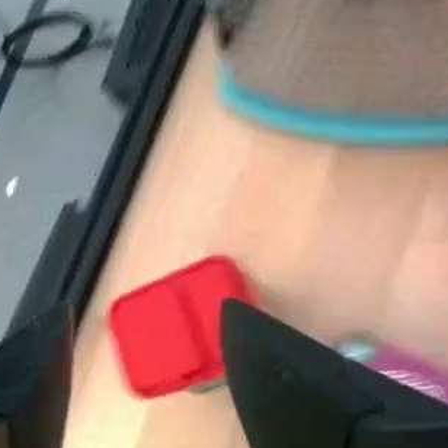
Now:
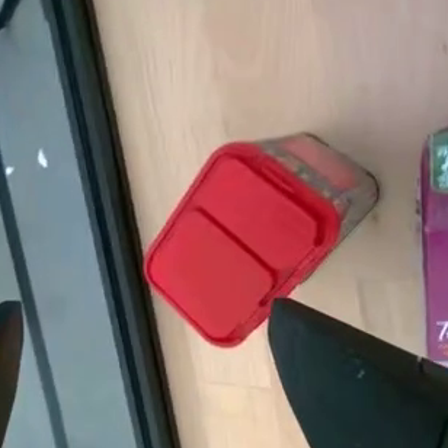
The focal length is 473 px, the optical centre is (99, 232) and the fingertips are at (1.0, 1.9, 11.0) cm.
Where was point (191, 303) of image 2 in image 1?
[132, 352]
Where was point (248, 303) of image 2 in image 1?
[175, 371]
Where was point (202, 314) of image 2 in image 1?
[136, 364]
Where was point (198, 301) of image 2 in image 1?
[138, 353]
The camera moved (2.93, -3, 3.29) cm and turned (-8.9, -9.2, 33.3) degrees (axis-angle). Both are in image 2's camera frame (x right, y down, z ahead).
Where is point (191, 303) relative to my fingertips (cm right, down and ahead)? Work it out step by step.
Match in image 1: (132, 352)
Lens distortion: small
Without the rotation = (132, 352) rotated by (8.9, 9.2, -33.3) degrees = (245, 223)
Parallax in y = 223 - 303 = -80 px
Pixels from centre = 223 - 232 = -9 px
Depth = (focal length * move down - pixels from centre * move ahead) / parallax = (473 * (-3) - (-9) * 3.29) / (-80) = (-1419 - (-29.61)) / (-80) = -1389.39 / (-80) = 17.4 cm
Right of the camera = (x - centre x) * depth / focal length = (191 - 99) * 17.4 / 473 = 3.4 cm
Down from the camera = (y - centre y) * depth / focal length = (303 - 232) * 17.4 / 473 = 2.6 cm
From the fingertips = (right, down, depth) - fingertips = (3.4, 2.6, 17.4) - (1.0, 1.9, 11.0) = (2.4, 0.7, 6.4) cm
If I closed now, would that point be between the fingertips? no
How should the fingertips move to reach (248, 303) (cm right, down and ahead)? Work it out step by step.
Match in image 1: (175, 371)
Lens distortion: small
Without the rotation = (175, 371) rotated by (8.9, 9.2, -33.3) degrees = (294, 216)
Parallax in y = 216 - 303 = -87 px
Pixels from centre = 216 - 232 = -16 px
Depth = (focal length * move down - pixels from centre * move ahead) / parallax = (473 * (-3) - (-16) * 3.29) / (-87) = (-1419 - (-52.64)) / (-87) = -1366.36 / (-87) = 15.7 cm
Right of the camera = (x - centre x) * depth / focal length = (248 - 99) * 15.7 / 473 = 4.9 cm
Down from the camera = (y - centre y) * depth / focal length = (303 - 232) * 15.7 / 473 = 2.4 cm
From the fingertips = (right, down, depth) - fingertips = (4.9, 2.4, 15.7) - (1.0, 1.9, 11.0) = (3.9, 0.5, 4.7) cm
If I closed now, would that point be between the fingertips? no
